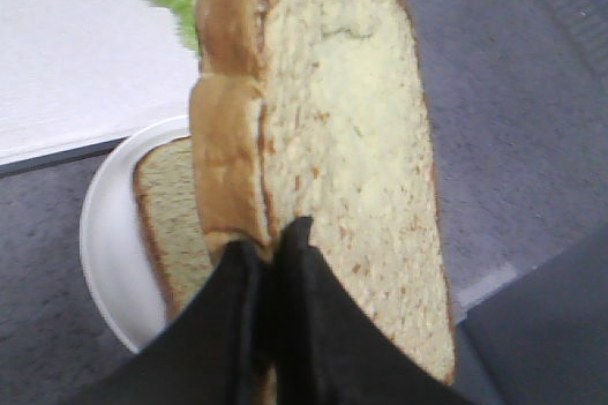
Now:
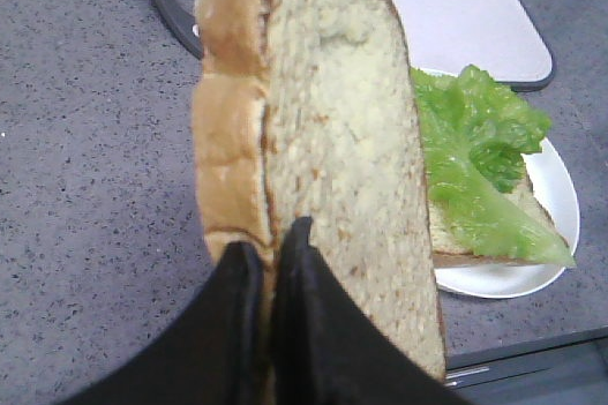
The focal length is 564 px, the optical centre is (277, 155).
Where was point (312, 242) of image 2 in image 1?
moved
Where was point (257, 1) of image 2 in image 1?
moved
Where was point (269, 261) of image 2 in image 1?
moved
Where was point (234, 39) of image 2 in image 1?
moved
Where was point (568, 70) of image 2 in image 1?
hidden
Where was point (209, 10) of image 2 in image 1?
moved
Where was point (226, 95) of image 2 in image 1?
moved
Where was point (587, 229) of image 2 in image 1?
hidden
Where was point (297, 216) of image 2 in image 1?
moved
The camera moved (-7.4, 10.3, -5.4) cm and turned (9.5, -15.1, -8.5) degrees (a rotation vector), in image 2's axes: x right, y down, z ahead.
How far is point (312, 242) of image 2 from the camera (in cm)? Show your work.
In image 1: it moved, so can't triangulate
Depth ≈ 13.4 cm
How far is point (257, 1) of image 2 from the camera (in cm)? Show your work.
In image 1: it moved, so can't triangulate
Depth ≈ 11.9 cm
